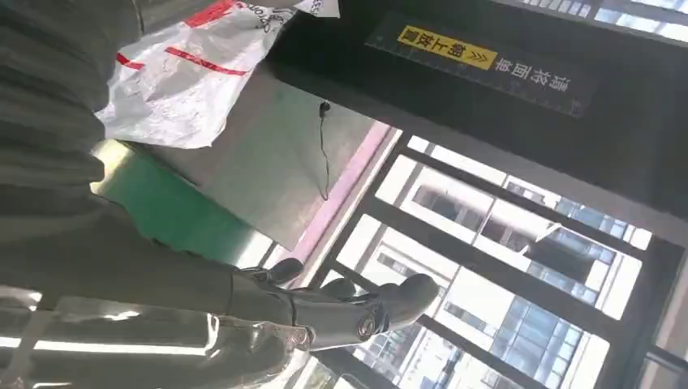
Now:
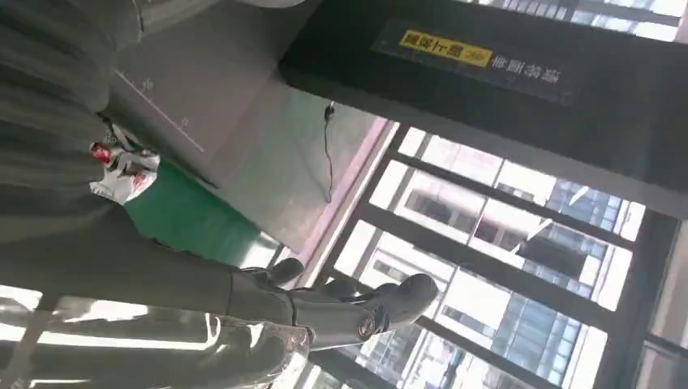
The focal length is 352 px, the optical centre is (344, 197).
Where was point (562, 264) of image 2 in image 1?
[568, 268]
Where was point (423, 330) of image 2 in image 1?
[422, 327]
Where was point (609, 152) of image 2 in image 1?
[618, 173]
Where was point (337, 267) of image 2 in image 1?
[339, 259]
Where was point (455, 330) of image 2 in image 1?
[455, 329]
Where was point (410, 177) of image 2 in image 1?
[419, 173]
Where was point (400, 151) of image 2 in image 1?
[409, 146]
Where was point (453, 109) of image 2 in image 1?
[450, 115]
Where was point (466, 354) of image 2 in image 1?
[466, 352]
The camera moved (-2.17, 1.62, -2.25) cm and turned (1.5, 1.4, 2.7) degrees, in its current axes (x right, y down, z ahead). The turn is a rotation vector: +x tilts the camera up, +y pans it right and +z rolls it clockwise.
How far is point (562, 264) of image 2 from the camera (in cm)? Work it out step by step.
Same point in image 1: (568, 268)
Lens distortion: small
Without the rotation = (568, 268) rotated by (-1.5, -1.4, -2.7) degrees = (560, 266)
Shift in x = 560 - 562 = -2 px, too small to triangulate
Depth by eye ~ 271.6 cm
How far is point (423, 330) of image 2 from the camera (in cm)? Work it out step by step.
Same point in image 1: (422, 327)
Lens distortion: small
Without the rotation = (422, 327) rotated by (-1.5, -1.4, -2.7) degrees = (420, 333)
Shift in x = 420 - 423 = -3 px, too small to triangulate
Depth by eye ~ 270.7 cm
